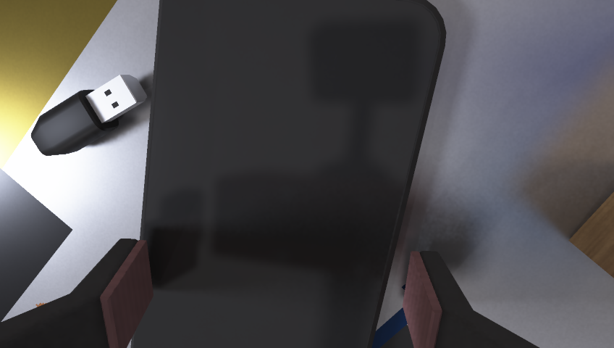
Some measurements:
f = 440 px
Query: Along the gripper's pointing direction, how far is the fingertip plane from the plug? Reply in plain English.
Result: I'd say 9 mm.
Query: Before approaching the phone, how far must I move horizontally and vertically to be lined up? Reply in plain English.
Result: The move is 1 mm right and 30 mm up.
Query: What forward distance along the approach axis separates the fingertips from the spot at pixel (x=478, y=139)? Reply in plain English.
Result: Estimated 9 mm.
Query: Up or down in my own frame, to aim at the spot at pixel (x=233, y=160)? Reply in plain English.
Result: Up, as the camera sees it.
